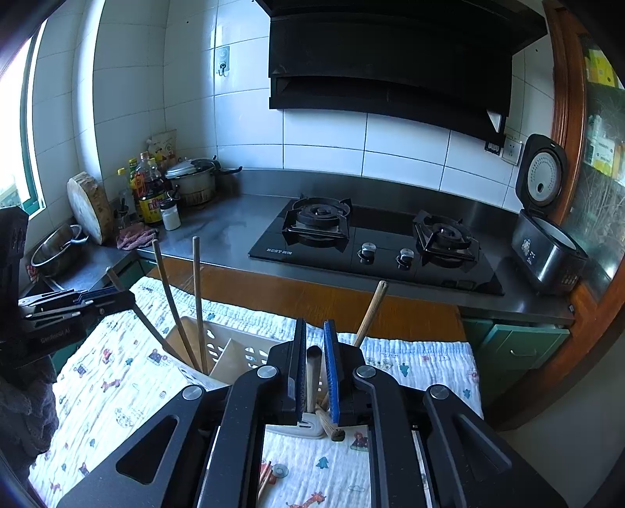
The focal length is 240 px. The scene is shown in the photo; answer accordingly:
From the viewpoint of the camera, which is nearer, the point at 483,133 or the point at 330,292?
the point at 330,292

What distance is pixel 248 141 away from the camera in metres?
0.923

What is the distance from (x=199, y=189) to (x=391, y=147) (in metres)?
0.796

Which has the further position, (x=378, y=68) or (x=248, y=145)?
(x=248, y=145)

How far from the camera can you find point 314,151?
89.7 centimetres

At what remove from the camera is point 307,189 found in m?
0.974

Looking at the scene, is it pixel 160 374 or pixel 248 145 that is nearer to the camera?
pixel 160 374

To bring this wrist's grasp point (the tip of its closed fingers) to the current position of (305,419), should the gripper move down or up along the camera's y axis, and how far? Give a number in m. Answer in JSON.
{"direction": "down", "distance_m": 0.129}

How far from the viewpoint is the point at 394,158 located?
838 mm

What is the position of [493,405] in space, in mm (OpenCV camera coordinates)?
(790, 606, 688)

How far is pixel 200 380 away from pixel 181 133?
1.190m

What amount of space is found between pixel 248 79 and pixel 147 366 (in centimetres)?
104.1

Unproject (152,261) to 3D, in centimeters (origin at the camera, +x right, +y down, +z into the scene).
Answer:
(-54.0, -1.7, 68.8)

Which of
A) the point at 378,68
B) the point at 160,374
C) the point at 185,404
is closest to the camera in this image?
the point at 185,404

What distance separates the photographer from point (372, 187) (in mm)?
906

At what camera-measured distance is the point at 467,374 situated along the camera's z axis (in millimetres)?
335

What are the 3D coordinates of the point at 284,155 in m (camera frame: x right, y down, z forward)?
(-0.113, -0.464, 0.934)

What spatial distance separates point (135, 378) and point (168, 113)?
3.953 feet

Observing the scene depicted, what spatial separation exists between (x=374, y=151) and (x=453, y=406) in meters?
0.949

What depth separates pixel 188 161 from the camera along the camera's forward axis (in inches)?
33.78

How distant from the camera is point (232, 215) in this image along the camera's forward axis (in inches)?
34.00

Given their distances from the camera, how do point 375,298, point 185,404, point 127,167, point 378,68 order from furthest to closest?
point 127,167, point 378,68, point 375,298, point 185,404

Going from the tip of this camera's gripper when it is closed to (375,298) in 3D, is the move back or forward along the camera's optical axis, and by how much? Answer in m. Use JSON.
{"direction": "forward", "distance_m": 0.038}

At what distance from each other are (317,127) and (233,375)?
89.6 cm

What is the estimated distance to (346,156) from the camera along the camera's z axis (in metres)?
0.880

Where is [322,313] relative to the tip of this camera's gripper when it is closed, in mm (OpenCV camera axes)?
(20, 58, 346)

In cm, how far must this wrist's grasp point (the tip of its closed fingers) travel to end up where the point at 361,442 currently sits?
25.5
